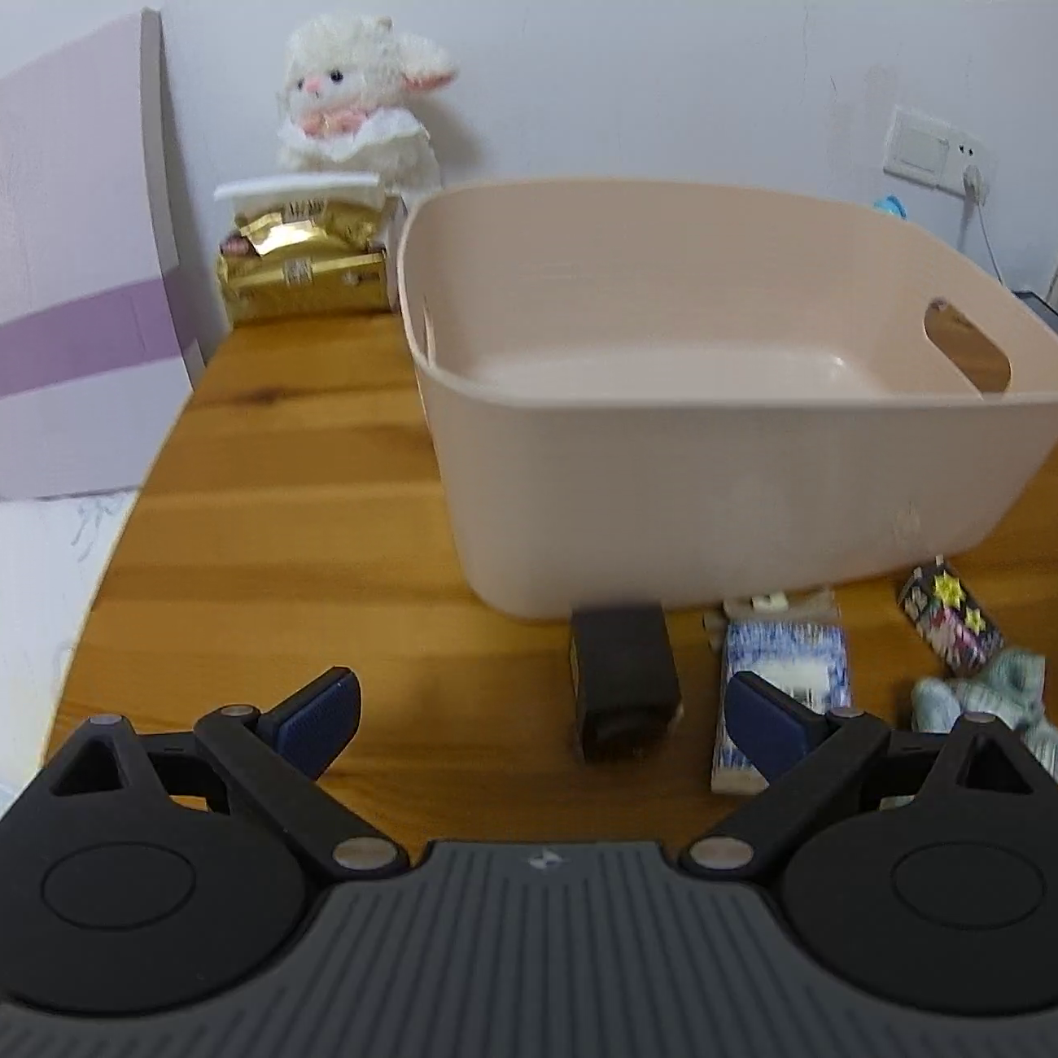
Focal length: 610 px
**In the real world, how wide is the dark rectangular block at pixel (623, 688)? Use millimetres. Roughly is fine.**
34 millimetres

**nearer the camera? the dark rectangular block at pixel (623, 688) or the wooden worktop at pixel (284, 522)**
the dark rectangular block

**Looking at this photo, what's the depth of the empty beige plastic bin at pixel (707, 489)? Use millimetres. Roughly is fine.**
174 millimetres

